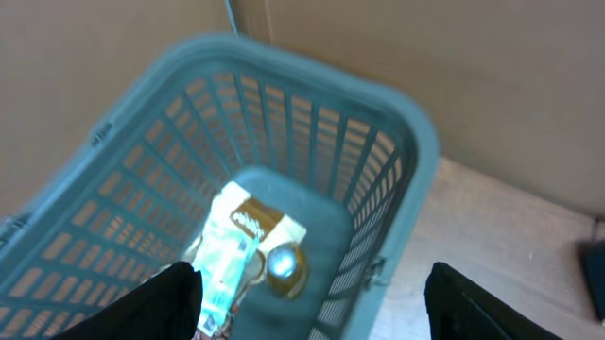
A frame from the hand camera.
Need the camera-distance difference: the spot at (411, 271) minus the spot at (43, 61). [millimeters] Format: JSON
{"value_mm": 110}
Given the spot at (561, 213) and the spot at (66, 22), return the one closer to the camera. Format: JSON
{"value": "spot at (66, 22)"}
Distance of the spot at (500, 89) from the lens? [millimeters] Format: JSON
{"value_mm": 424}
